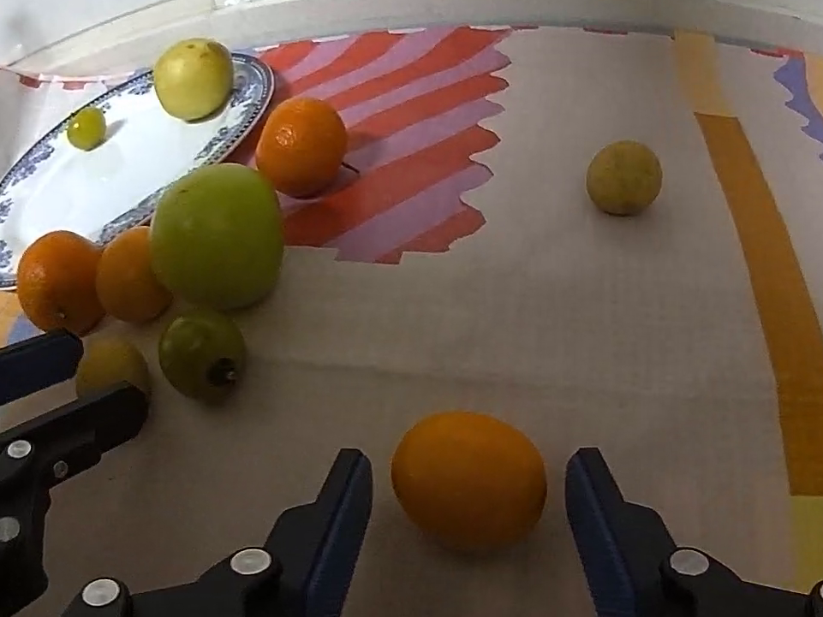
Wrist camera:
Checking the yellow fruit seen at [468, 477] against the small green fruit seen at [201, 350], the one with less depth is the yellow fruit.
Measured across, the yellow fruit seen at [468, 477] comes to 0.03 m.
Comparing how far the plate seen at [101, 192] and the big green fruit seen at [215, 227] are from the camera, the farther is the plate.
